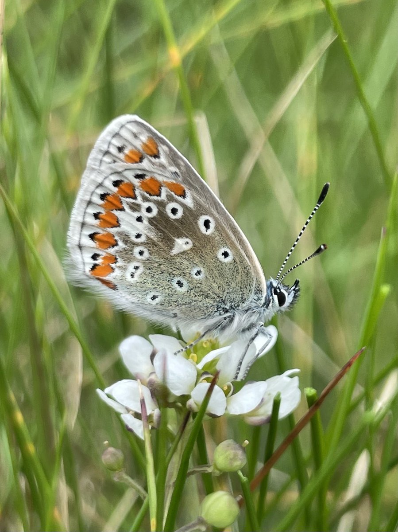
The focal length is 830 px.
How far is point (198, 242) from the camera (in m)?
0.062
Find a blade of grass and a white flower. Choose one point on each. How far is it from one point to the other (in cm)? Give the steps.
Blade of grass: at (365, 326), depth ≈ 5.2 cm
White flower: at (198, 380), depth ≈ 5.1 cm
Difference across the image ≈ 1.1 cm
Depth difference = 5.2 - 5.1 = 0.1 cm
Distance = √(difference across the image² + depth difference²) = √(1.1² + 0.1²) = 1.1 cm
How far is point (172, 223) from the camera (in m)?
0.062
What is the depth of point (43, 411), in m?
0.057
